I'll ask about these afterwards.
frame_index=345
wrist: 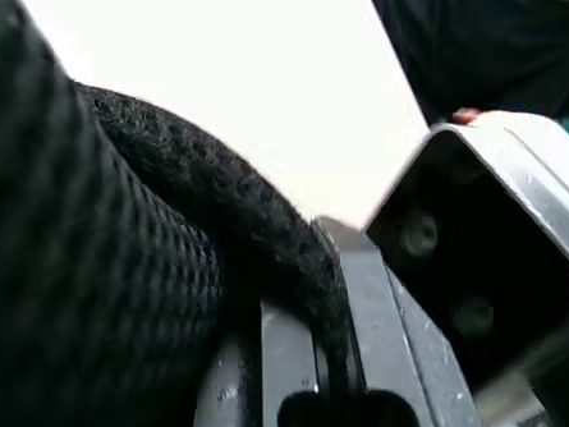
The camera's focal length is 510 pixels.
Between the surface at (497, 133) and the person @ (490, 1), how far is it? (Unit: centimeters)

~86.4 centimeters

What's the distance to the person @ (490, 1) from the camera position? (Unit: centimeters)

About 86.0 centimeters.

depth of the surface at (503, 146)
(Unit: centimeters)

Close to 12.0 centimeters.

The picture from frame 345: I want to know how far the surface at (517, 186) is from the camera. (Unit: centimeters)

That's 9.5 centimeters.

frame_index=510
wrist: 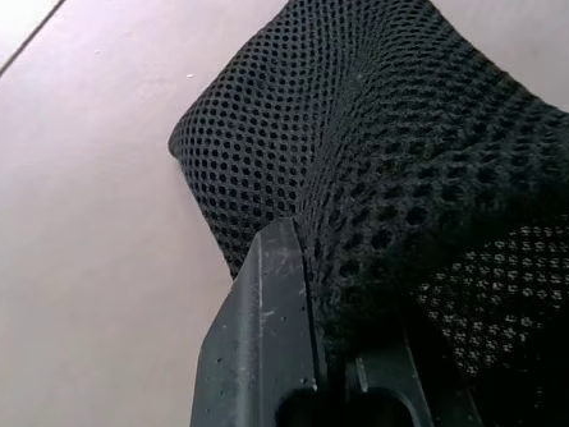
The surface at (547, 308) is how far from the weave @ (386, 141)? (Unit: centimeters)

Around 5.1 centimeters, point to point.

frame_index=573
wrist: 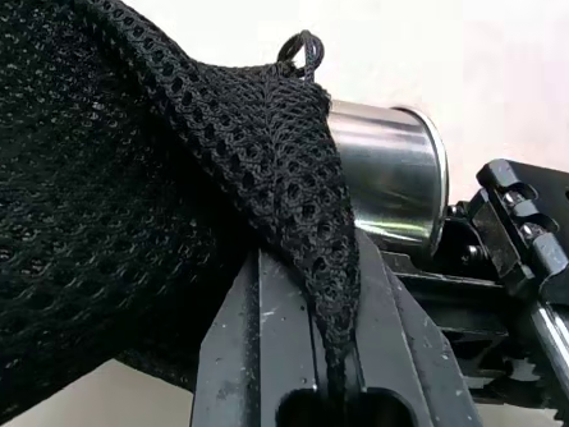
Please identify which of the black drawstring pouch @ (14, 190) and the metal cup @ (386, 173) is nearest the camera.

The black drawstring pouch, by the look of it.

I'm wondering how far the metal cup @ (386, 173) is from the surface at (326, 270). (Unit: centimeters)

Close to 4.7 centimeters.

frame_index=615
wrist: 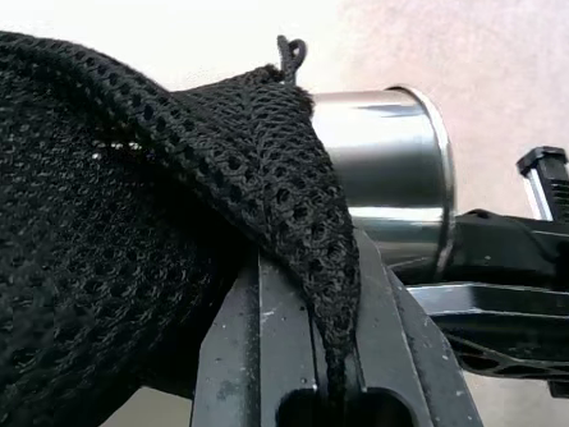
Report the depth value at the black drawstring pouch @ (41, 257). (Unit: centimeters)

Close to 7.9 centimeters.

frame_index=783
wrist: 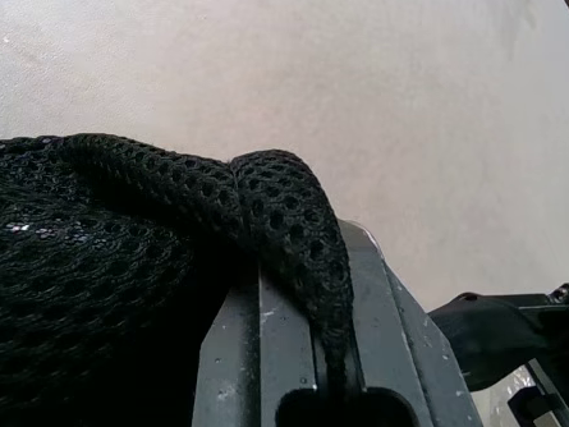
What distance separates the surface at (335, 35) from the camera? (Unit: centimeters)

It's roughly 25.1 centimeters from the lens.

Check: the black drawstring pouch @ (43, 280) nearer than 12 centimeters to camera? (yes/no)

Yes

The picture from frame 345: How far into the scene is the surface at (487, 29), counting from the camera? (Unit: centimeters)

About 87.1 centimeters.

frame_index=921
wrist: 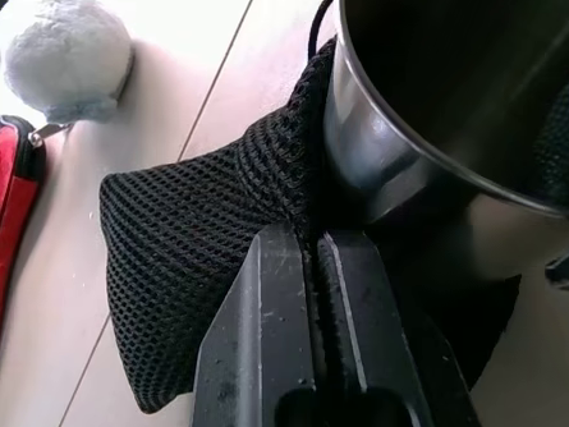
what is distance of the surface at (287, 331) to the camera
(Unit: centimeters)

It's about 6.2 centimeters away.

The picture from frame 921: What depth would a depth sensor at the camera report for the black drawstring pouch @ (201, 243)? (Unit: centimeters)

The camera is 11.8 centimeters from the black drawstring pouch @ (201, 243).

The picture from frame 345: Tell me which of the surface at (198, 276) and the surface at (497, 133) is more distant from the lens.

The surface at (497, 133), I'd say.

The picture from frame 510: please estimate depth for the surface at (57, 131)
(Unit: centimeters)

About 18.3 centimeters from the camera.

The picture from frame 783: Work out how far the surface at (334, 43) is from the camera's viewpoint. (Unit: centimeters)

About 24.8 centimeters from the camera.

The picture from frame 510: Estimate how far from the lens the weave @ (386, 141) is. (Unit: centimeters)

Somewhere near 7.7 centimeters.

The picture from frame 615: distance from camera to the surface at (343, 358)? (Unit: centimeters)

Estimated at 6.2 centimeters.

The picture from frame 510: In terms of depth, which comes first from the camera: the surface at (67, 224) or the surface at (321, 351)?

The surface at (321, 351) is nearer the lens.

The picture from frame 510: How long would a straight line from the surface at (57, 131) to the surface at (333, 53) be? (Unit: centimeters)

Around 10.6 centimeters.

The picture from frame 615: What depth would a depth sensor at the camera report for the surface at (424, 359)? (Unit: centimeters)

Estimated at 6.4 centimeters.

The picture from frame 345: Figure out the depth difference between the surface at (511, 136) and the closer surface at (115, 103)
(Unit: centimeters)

Estimated 6.3 centimeters.

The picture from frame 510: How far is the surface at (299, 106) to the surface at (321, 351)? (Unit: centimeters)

Just about 9.5 centimeters.

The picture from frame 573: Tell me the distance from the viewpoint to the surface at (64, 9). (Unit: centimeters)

That's 10.3 centimeters.

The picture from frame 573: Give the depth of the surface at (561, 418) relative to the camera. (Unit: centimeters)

Roughly 9.4 centimeters.

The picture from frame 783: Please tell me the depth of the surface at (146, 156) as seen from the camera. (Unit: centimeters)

8.5 centimeters.

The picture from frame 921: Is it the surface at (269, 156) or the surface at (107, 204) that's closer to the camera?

The nearer one is the surface at (269, 156).

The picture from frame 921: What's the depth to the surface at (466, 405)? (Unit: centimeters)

5.9 centimeters.

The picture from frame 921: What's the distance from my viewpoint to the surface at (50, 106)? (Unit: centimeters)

It's roughly 26.9 centimeters from the lens.

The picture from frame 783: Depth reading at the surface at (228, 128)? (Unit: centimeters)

The surface at (228, 128) sits about 19.2 centimeters away.

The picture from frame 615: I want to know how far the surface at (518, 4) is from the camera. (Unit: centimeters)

Depth: 24.9 centimeters.

